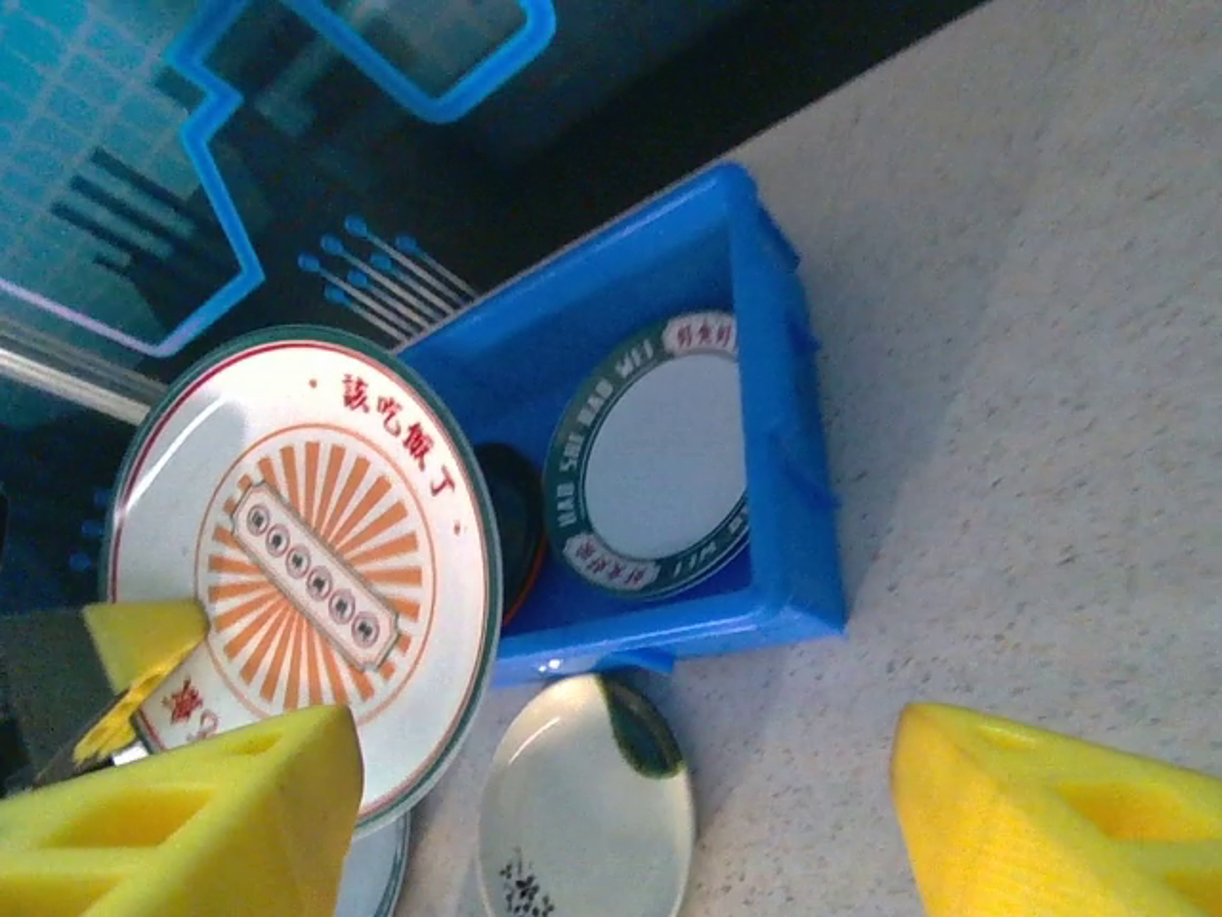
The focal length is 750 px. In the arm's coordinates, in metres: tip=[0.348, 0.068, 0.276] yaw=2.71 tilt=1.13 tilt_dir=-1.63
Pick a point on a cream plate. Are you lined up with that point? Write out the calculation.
Cream plate: at (587, 816)
Spot straight below the gripper: (1073, 852)
Error right in the image ≈ -0.233 m
Error up in the image ≈ 0.029 m
Image right, in the arm's axes = (cos(yaw), sin(yaw)) = (cos(2.71), sin(2.71)) = (-0.908, 0.418)
Image up, in the arm's axes = (-sin(yaw), cos(yaw)) = (-0.418, -0.908)
Move = error right × image right + error up × image up = -0.233 × (-0.908, 0.418) + 0.029 × (-0.418, -0.908) = (0.199, -0.124) m
Target = tip + move = (0.348, 0.068) + (0.199, -0.124) = (0.547, -0.056) m
Length of the move = √(0.199² + (-0.124)²) = 0.234 m
Lined up (within 0.02 m)? 0.234 ≥ 0.02, so no
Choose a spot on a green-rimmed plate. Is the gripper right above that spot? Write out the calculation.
Green-rimmed plate: at (302, 491)
Spot straight below the gripper: (1073, 852)
Error right in the image ≈ -0.182 m
Error up in the image ≈ 0.119 m
Image right, in the arm's axes = (cos(yaw), sin(yaw)) = (cos(2.71), sin(2.71)) = (-0.908, 0.418)
Image up, in the arm's axes = (-sin(yaw), cos(yaw)) = (-0.418, -0.908)
Move = error right × image right + error up × image up = -0.182 × (-0.908, 0.418) + 0.119 × (-0.418, -0.908) = (0.116, -0.184) m
Target = tip + move = (0.348, 0.068) + (0.116, -0.184) = (0.464, -0.116) m
Length of the move = √(0.116² + (-0.184)²) = 0.218 m
Lined up (within 0.02 m)? 0.218 ≥ 0.02, so no
